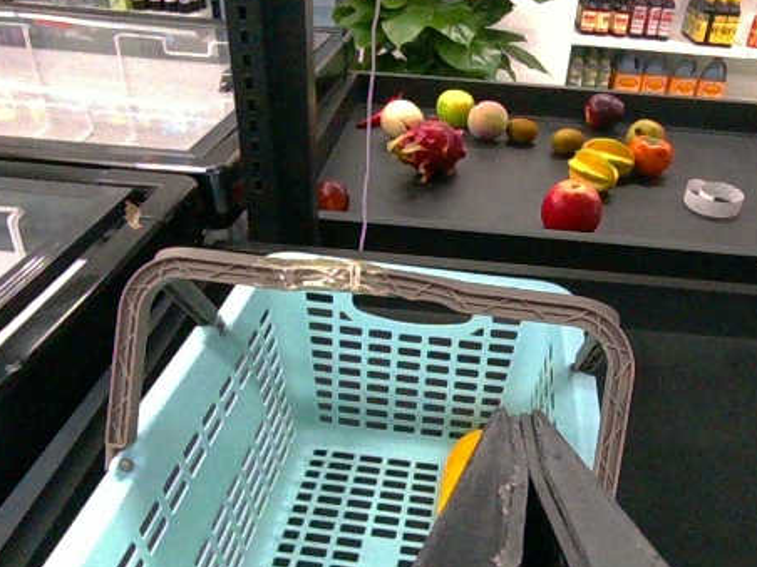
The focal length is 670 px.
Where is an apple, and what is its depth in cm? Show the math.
Location: (571, 208)
Edges: (543, 202), (602, 207)
Span in the image = √((602 − 543)² + (207 − 202)²) = 59 px
True span ≈ 9.2 cm
Depth = focal length × true span ÷ span in the image = 670 × 9.2 ÷ 59 = 104.5 cm
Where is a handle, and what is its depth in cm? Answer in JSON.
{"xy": [176, 263], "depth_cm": 37.1}
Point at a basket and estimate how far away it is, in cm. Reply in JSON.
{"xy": [243, 537], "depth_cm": 53.9}
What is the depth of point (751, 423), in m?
0.73
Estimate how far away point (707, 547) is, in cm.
59.8
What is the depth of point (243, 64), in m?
0.75
